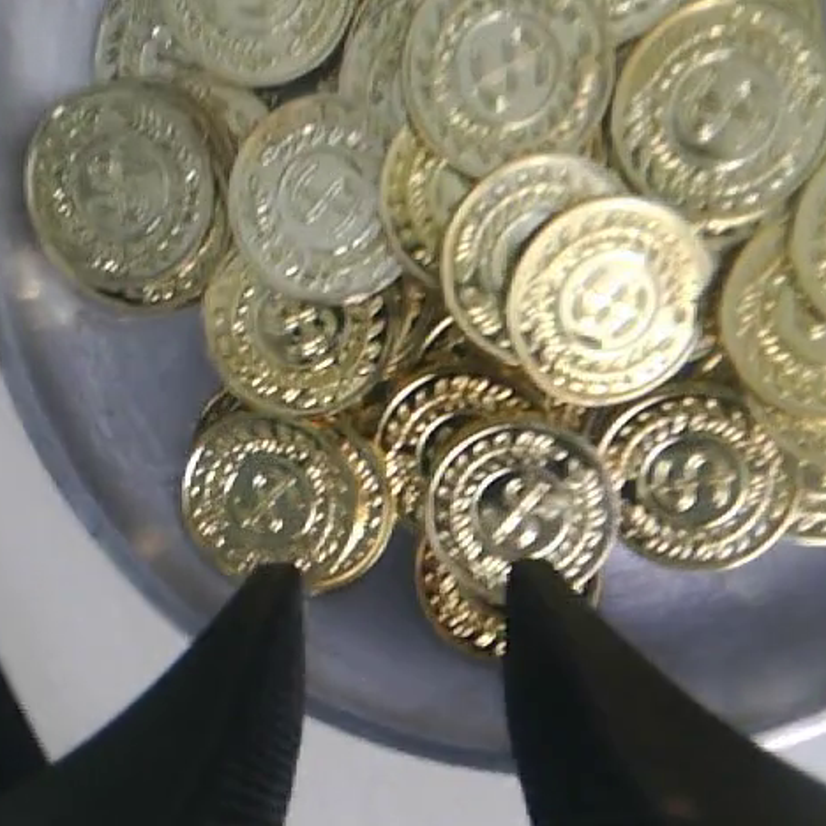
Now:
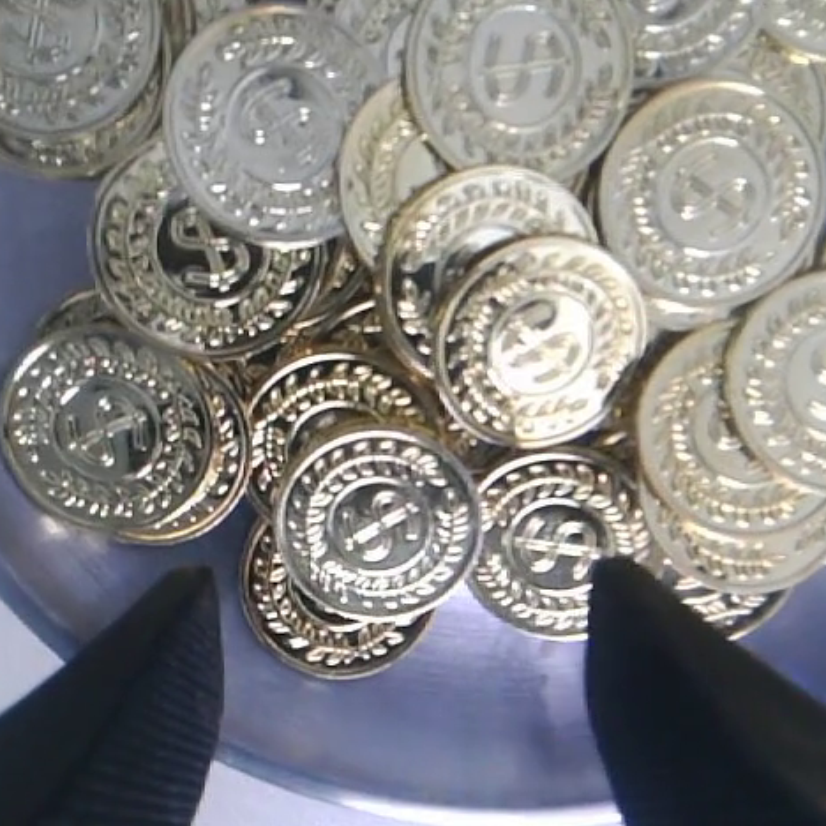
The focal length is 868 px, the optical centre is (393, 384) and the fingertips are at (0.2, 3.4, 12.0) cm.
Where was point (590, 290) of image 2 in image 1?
[636, 237]
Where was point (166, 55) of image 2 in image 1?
[221, 180]
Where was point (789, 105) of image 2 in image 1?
out of view
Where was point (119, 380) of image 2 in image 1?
[264, 455]
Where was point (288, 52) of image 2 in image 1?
[312, 138]
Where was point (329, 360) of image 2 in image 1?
[428, 381]
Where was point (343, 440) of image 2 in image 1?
[462, 446]
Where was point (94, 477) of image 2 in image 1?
[271, 543]
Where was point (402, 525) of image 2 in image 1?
[540, 505]
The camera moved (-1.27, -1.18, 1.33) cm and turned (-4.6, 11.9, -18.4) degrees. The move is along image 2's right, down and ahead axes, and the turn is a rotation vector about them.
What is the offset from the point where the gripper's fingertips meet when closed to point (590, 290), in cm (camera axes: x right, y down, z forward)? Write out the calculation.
Match in image 1: (636, 237)
Lens distortion: small
Without the rotation = (636, 237) rotated by (4.6, -11.9, 18.4) degrees = (498, 227)
Parallax in x = 498 - 590 = -92 px
Pixels from centre = 498 - 393 = 105 px
Depth = (focal length * move right - pixels from centre * move ahead) / parallax = (868 * (-1.27) - 105 * 1.33) / (-92) = (-1102.36 - 139.65) / (-92) = -1242.01 / (-92) = 13.5 cm
Right of the camera = (x - centre x) * depth / focal length = (590 - 393) * 13.5 / 868 = 3.1 cm
Down from the camera = (y - centre y) * depth / focal length = (290 - 384) * 13.5 / 868 = -1.5 cm
Offset = (right, down, depth) - fingertips = (3.1, -1.5, 13.5) - (0.2, 3.4, 12.0) = (2.9, -4.9, 1.5) cm
Between the fingers? no
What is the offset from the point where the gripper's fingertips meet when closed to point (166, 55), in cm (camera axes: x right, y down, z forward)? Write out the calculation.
Match in image 1: (221, 180)
Lens distortion: small
Without the rotation = (221, 180) rotated by (4.6, -11.9, 18.4) degrees = (112, 13)
Parallax in x = 112 - 166 = -54 px
Pixels from centre = 112 - 393 = -281 px
Depth = (focal length * move right - pixels from centre * move ahead) / parallax = (868 * (-1.27) - (-281) * 1.33) / (-54) = (-1102.36 - (-373.73)) / (-54) = -728.63 / (-54) = 13.5 cm
Right of the camera = (x - centre x) * depth / focal length = (166 - 393) * 13.5 / 868 = -3.5 cm
Down from the camera = (y - centre y) * depth / focal length = (55 - 384) * 13.5 / 868 = -5.1 cm
Offset = (right, down, depth) - fingertips = (-3.5, -5.1, 13.5) - (0.2, 3.4, 12.0) = (-3.7, -8.5, 1.5) cm
Between the fingers? no
